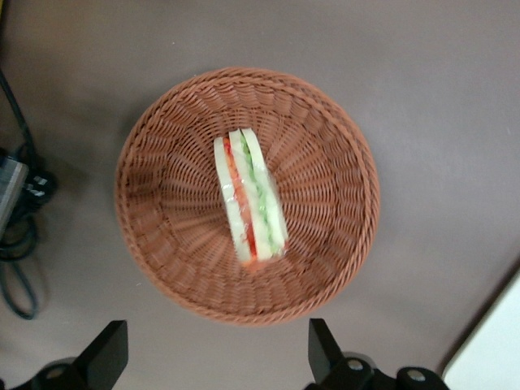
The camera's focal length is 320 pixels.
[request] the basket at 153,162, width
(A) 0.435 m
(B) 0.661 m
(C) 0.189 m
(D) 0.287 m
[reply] (D) 0.287 m
